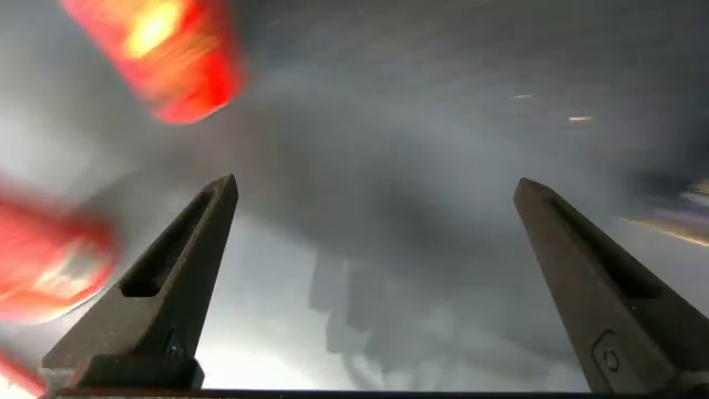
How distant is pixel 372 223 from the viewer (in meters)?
0.29

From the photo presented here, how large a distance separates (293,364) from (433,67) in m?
0.25

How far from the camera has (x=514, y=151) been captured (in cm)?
32.3

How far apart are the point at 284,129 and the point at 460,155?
0.16 metres

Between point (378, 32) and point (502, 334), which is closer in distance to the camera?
point (502, 334)

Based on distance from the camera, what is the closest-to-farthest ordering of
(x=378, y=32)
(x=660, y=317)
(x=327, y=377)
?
(x=660, y=317)
(x=327, y=377)
(x=378, y=32)

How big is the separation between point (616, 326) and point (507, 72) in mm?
253

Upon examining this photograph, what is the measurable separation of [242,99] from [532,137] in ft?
0.89

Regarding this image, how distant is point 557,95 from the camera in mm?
287

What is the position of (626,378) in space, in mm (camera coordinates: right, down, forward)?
(56, 37, 74)

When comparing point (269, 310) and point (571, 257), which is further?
point (269, 310)

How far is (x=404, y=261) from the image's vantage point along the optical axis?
0.27 metres

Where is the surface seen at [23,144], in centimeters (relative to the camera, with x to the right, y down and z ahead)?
(-29.2, -4.8, 32.0)

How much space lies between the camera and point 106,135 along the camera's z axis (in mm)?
326

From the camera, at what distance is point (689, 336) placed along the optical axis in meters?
0.07

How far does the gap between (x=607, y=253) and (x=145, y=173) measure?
0.33m

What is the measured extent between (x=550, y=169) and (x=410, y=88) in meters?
0.14

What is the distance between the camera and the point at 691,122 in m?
0.27

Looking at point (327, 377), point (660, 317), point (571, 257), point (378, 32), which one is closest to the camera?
point (660, 317)

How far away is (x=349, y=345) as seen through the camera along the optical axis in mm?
245

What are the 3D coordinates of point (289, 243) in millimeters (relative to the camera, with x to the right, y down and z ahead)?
(-49, 35, 281)

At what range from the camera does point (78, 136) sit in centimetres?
32.4
